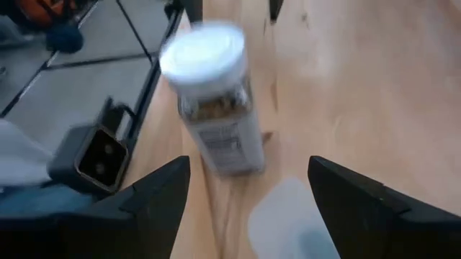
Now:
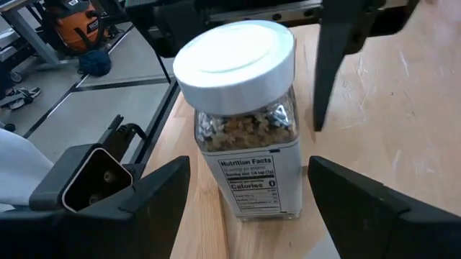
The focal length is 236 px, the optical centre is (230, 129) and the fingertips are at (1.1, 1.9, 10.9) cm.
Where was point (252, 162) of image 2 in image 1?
[222, 130]
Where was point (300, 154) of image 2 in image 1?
[257, 122]
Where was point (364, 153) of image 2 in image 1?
[312, 118]
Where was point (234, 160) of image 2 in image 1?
[209, 130]
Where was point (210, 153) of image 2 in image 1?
[191, 126]
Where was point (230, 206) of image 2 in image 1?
[209, 164]
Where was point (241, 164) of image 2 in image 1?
[214, 132]
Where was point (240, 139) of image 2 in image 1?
[211, 114]
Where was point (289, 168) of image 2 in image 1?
[251, 134]
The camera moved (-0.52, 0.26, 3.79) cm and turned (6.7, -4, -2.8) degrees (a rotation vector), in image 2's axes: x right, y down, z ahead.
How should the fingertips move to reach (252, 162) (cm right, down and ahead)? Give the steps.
Same point in image 1: (222, 130)
Lens distortion: small
Without the rotation = (222, 130) rotated by (-6.7, 4, 2.8) degrees = (238, 158)
Parallax in x = 238 - 252 = -14 px
Pixels from centre = 238 - 230 = 8 px
Depth = (focal length * move right - pixels from centre * move ahead) / parallax = (236 * (-0.52) - 8 * 3.79) / (-14) = (-122.72 - 30.32) / (-14) = -153.04 / (-14) = 10.9 cm
Right of the camera = (x - centre x) * depth / focal length = (252 - 230) * 10.9 / 236 = 1.0 cm
Down from the camera = (y - centre y) * depth / focal length = (162 - 129) * 10.9 / 236 = 1.5 cm
From the fingertips = (right, down, depth) - fingertips = (1.0, 1.5, 10.9) - (1.1, 1.9, 10.9) = (-0.1, -0.4, 0.0) cm
Would the fingertips close on that exact spot? yes
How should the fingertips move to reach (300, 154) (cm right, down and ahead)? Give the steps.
Same point in image 1: (257, 122)
Lens distortion: small
Without the rotation = (257, 122) rotated by (-6.7, 4, 2.8) degrees = (274, 151)
Parallax in x = 274 - 300 = -26 px
Pixels from centre = 274 - 230 = 44 px
Depth = (focal length * move right - pixels from centre * move ahead) / parallax = (236 * (-0.52) - 44 * 3.79) / (-26) = (-122.72 - 166.76) / (-26) = -289.48 / (-26) = 11.1 cm
Right of the camera = (x - centre x) * depth / focal length = (300 - 230) * 11.1 / 236 = 3.3 cm
Down from the camera = (y - centre y) * depth / focal length = (154 - 129) * 11.1 / 236 = 1.2 cm
From the fingertips = (right, down, depth) - fingertips = (3.3, 1.2, 11.1) - (1.1, 1.9, 10.9) = (2.2, -0.7, 0.2) cm
Would the fingertips close on that exact spot? maybe
